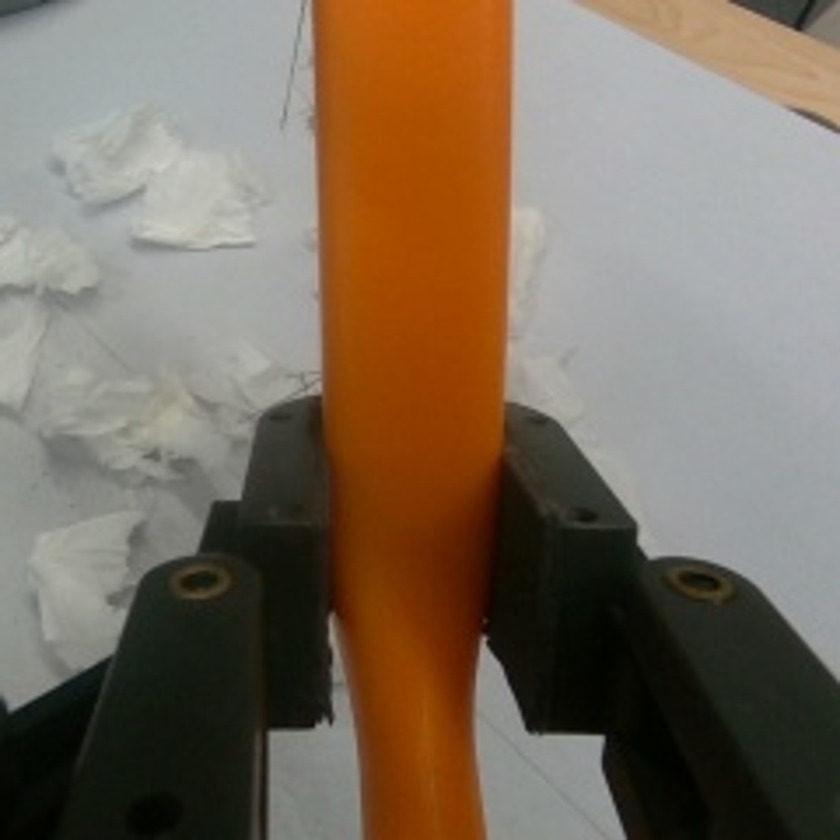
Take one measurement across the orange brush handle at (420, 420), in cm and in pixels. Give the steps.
Real size ≈ 2.0 cm
Edges: (327, 420), (502, 420)
Size in the image = 502 − 327 = 175 px
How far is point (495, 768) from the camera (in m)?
0.192
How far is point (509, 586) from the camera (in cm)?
8.7
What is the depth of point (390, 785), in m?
0.098
